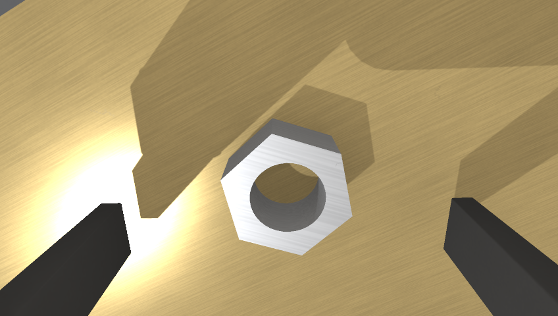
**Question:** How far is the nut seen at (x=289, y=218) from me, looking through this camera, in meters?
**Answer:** It's 0.103 meters away.

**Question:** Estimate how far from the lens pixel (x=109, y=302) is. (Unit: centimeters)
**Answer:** That's 12.5 centimeters.

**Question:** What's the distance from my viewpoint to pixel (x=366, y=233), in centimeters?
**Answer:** The depth is 11.6 centimeters.

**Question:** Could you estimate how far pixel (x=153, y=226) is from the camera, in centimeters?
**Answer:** Maybe 11.5 centimeters.

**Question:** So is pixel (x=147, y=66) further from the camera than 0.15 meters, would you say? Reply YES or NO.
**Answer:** NO

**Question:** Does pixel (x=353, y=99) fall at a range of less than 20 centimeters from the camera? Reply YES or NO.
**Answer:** YES

